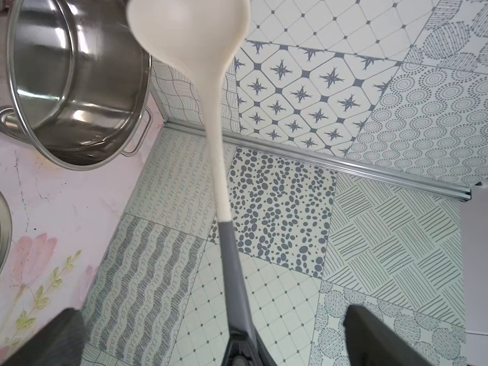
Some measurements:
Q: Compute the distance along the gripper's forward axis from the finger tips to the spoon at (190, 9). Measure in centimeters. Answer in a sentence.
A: Along the gripper's pointing direction, the spoon at (190, 9) lies ahead of the fingertips by 13.0 cm.
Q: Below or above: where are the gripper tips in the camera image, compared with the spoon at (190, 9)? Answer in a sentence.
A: In the camera image, the gripper tips are below the spoon at (190, 9).
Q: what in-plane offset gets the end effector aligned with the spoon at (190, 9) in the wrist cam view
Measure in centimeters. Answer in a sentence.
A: The planar move that aligns the end effector with the spoon at (190, 9) is 1.4 cm left and 9.3 cm up.
